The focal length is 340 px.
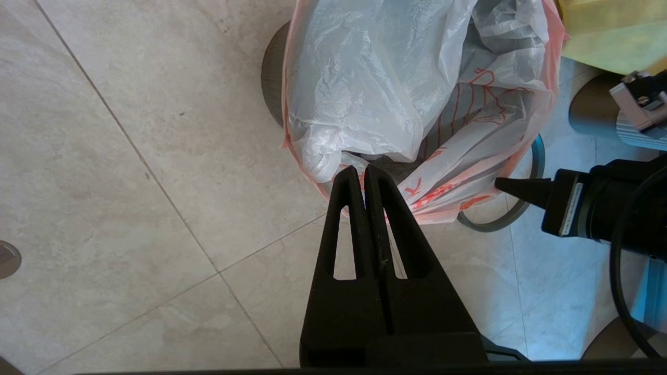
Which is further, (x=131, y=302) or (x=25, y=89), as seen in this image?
(x=131, y=302)

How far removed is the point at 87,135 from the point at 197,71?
0.167 m

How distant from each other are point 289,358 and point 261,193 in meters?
0.358

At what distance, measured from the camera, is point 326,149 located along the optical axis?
0.253 metres

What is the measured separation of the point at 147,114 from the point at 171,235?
18.4cm

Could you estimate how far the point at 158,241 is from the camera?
519 millimetres

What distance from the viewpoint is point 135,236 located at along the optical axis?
0.504m

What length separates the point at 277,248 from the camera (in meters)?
0.595

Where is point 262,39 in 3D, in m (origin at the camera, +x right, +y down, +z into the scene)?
(-0.103, -0.220, 0.487)

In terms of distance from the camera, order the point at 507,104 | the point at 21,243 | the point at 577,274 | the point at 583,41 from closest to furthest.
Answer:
the point at 507,104 → the point at 21,243 → the point at 583,41 → the point at 577,274

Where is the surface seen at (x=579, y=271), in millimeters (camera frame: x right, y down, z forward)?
(719, 235, 981)

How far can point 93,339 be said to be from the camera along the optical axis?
0.531 metres

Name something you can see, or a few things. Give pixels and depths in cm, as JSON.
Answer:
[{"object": "black bin", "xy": [271, 83], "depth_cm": 49.8}]

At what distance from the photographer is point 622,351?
1.074 metres

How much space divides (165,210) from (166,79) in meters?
0.190

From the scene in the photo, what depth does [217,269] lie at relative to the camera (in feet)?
1.863

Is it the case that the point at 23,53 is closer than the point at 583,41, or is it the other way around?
the point at 23,53

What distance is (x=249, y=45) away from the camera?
0.483 meters
